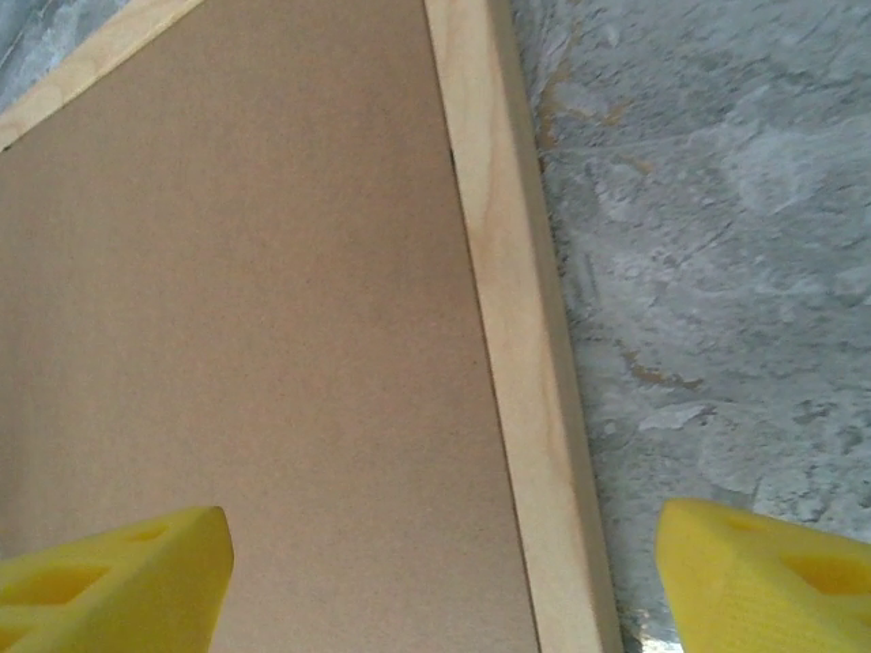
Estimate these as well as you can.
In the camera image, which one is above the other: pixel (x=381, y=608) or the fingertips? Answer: the fingertips
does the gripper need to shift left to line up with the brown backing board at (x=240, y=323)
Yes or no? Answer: yes
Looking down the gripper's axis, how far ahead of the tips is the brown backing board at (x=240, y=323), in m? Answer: approx. 0.090 m
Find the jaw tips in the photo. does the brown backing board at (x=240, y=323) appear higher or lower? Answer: higher
